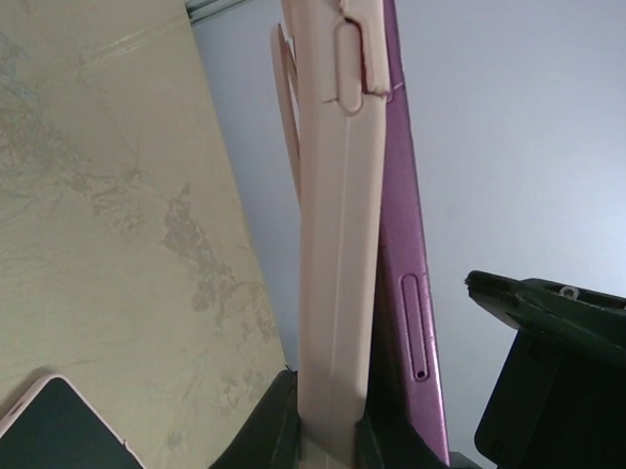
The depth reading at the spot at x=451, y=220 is seventy-two centimetres.
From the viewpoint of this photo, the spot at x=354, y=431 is seven centimetres away.
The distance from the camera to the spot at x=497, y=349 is seventy-three centimetres.
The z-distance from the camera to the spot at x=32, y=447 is twenty-eight centimetres.
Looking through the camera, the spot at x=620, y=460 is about thirteen centimetres away.
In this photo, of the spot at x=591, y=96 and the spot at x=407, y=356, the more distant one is the spot at x=591, y=96.
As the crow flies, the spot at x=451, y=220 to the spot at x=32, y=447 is sixty-four centimetres.
